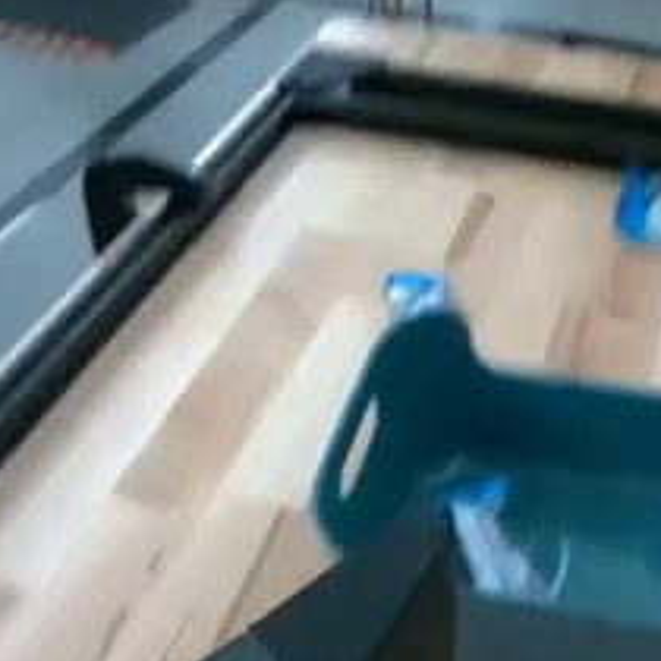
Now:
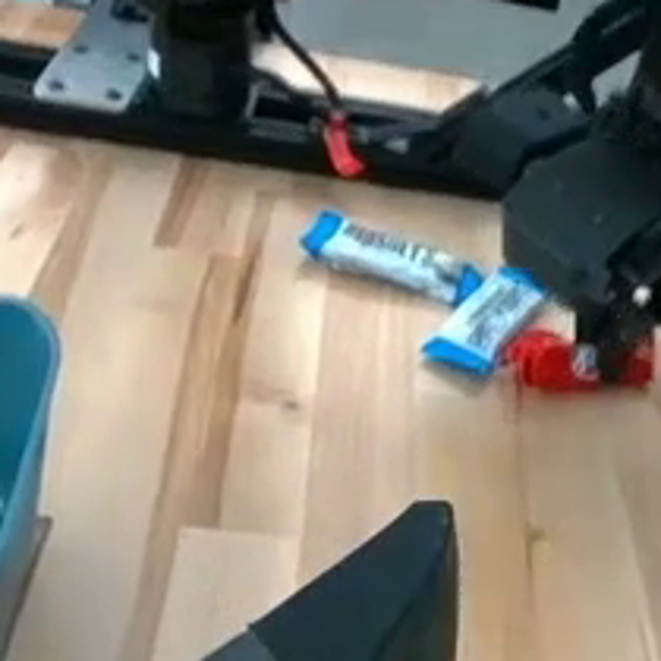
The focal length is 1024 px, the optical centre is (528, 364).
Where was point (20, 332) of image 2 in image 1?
out of view
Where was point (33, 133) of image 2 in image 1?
out of view
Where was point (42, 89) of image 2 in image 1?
out of view
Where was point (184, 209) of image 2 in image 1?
out of view
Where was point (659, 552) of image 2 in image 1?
out of view
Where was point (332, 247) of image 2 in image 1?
out of view
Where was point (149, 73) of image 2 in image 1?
out of view
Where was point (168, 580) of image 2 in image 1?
out of view
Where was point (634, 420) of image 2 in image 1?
out of view
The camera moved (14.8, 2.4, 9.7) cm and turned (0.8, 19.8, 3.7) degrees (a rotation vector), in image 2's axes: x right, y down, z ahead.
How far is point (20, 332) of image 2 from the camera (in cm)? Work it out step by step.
In image 1: out of view, so can't triangulate
Depth ≈ 32.5 cm
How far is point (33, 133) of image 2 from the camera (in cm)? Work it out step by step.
In image 1: out of view, so can't triangulate
Depth ≈ 55.8 cm
